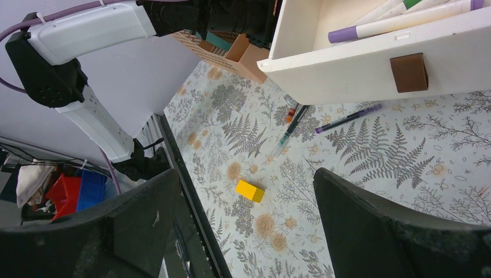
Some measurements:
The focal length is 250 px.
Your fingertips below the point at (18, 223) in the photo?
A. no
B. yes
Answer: A. no
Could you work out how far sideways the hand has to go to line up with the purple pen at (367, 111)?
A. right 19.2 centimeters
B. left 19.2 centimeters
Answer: A. right 19.2 centimeters
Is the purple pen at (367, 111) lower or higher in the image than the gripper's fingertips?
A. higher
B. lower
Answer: A. higher
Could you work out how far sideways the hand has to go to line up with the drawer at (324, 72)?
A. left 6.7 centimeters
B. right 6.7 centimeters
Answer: B. right 6.7 centimeters
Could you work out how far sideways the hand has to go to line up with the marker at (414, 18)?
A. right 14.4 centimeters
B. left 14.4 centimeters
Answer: A. right 14.4 centimeters
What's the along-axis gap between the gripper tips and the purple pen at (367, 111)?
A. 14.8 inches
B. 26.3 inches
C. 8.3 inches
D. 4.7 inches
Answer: C. 8.3 inches
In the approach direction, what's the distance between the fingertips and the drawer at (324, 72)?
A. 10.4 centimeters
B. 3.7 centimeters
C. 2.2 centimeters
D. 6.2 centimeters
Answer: A. 10.4 centimeters
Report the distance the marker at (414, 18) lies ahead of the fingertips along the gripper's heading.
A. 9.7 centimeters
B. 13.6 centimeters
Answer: B. 13.6 centimeters
